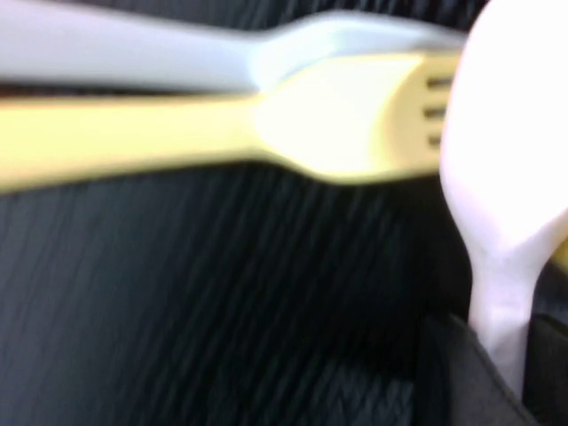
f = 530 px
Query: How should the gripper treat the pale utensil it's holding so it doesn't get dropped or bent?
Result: Keep a steady, gentle grip on its thin handle and move it slowly.
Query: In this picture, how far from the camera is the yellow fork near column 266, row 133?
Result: Around 0.116 m.
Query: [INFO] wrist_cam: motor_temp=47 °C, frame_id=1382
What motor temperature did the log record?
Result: The log recorded a motor temperature of 47 °C.
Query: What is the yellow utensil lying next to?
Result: A whitish utensil
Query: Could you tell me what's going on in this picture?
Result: A gripper holds a pale spoon upright at the right, while a yellow fork and a whitish utensil lie on a dark, ridged surface.
